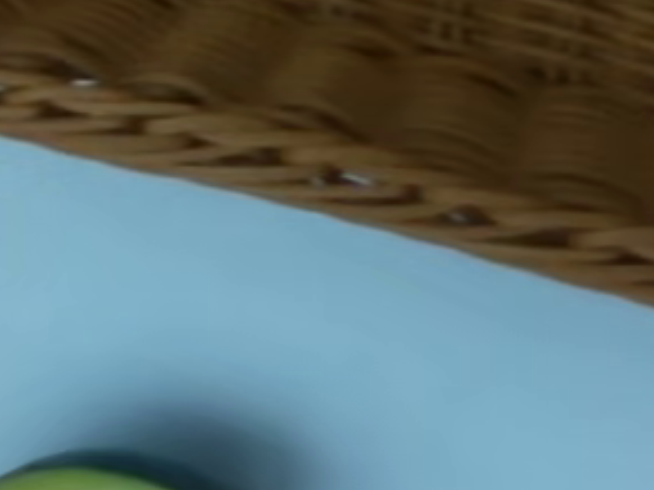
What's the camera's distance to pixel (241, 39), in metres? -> 0.266
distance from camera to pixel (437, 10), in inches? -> 11.2
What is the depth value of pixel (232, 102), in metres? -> 0.233
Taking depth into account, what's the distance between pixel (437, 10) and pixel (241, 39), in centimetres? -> 4.5
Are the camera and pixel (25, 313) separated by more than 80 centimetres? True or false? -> false
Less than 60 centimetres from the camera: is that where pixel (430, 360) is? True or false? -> true
